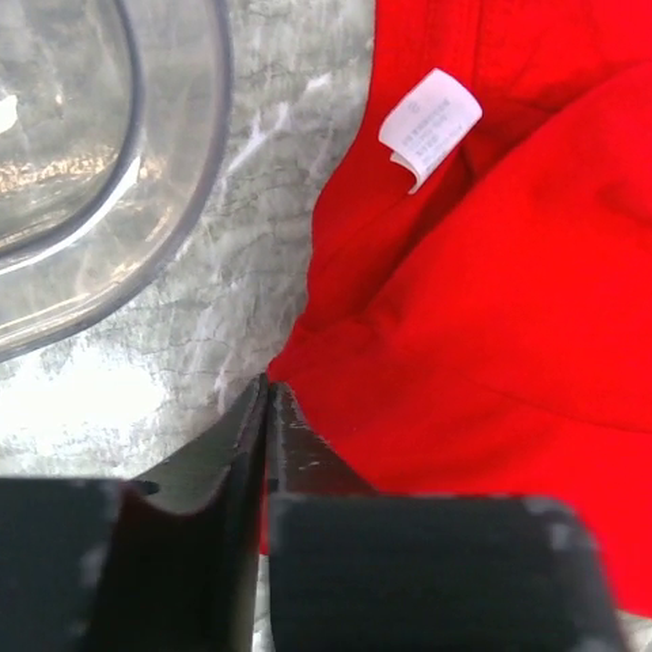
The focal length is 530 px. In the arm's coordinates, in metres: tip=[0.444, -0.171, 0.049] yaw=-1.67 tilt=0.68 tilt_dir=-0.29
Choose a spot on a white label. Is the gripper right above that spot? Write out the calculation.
White label: at (438, 112)
Going straight down, the gripper lands at: (259, 359)
Error right in the picture ≈ 0.046 m
Error up in the picture ≈ 0.077 m
Picture right, in the arm's axes = (cos(yaw), sin(yaw)) = (cos(-1.67), sin(-1.67)) = (-0.099, -0.995)
Picture up, in the arm's axes = (-sin(yaw), cos(yaw)) = (0.995, -0.099)
Move = error right × picture right + error up × picture up = 0.046 × (-0.099, -0.995) + 0.077 × (0.995, -0.099) = (0.072, -0.053) m
Target = tip + move = (0.444, -0.171) + (0.072, -0.053) = (0.516, -0.224) m
Length of the move = √(0.072² + (-0.053)²) = 0.089 m
Lined up (within 0.02 m)? 0.089 ≥ 0.02, so no
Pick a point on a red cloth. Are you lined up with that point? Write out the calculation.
Red cloth: at (511, 329)
Going straight down, the gripper lands at: (259, 359)
Error right in the picture ≈ 0.081 m
Error up in the picture ≈ 0.013 m
Picture right, in the arm's axes = (cos(yaw), sin(yaw)) = (cos(-1.67), sin(-1.67)) = (-0.099, -0.995)
Picture up, in the arm's axes = (-sin(yaw), cos(yaw)) = (0.995, -0.099)
Move = error right × picture right + error up × picture up = 0.081 × (-0.099, -0.995) + 0.013 × (0.995, -0.099) = (0.005, -0.082) m
Target = tip + move = (0.444, -0.171) + (0.005, -0.082) = (0.449, -0.253) m
Length of the move = √(0.005² + (-0.082)²) = 0.082 m
Lined up (within 0.02 m)? 0.082 ≥ 0.02, so no
